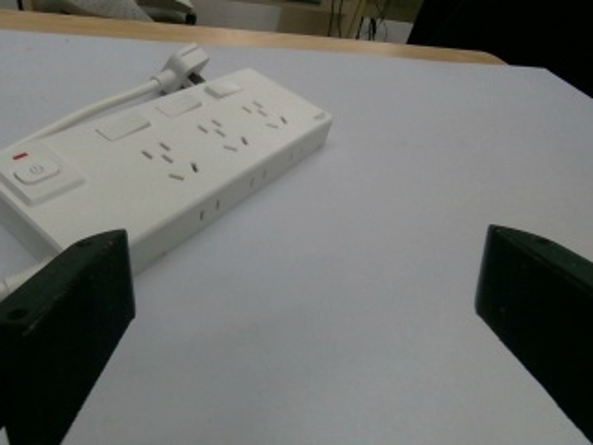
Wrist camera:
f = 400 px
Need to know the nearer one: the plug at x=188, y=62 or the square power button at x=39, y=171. square power button
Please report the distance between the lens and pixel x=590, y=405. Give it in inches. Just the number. 2.9
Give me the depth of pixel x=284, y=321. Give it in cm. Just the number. 19.6
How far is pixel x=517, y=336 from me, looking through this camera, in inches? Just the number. 3.5
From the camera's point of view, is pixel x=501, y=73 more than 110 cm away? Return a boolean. false
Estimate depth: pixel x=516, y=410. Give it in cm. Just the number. 19.9
